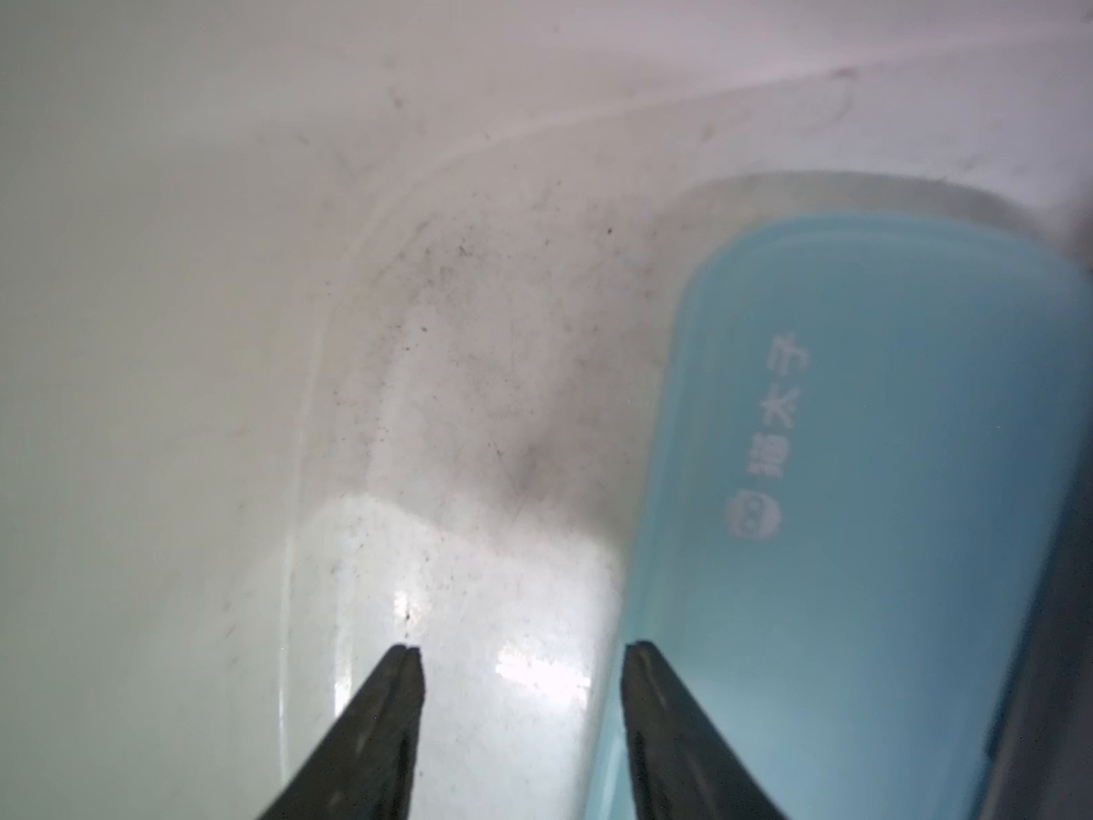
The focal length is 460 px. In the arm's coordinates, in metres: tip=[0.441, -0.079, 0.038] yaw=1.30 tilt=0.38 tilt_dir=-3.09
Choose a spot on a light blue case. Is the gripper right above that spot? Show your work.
Light blue case: pixel (889, 365)
Going straight down, the gripper lands at: (539, 595)
Error right in the image ≈ 0.074 m
Error up in the image ≈ 0.057 m
Image right, in the arm's axes = (cos(yaw), sin(yaw)) = (cos(1.30), sin(1.30)) = (0.267, 0.964)
Image up, in the arm's axes = (-sin(yaw), cos(yaw)) = (-0.964, 0.267)
Move = error right * image right + error up * image up = 0.074 * (0.267, 0.964) + 0.057 * (-0.964, 0.267) = (-0.035, 0.087) m
New position = tip + move = (0.441, -0.079) + (-0.035, 0.087) = (0.406, 0.008) m
Distance to move = sqrt((-0.035)^2 + 0.087^2) = 0.094 m
Lined up (within 0.02 m)? 0.094 >= 0.02, so no
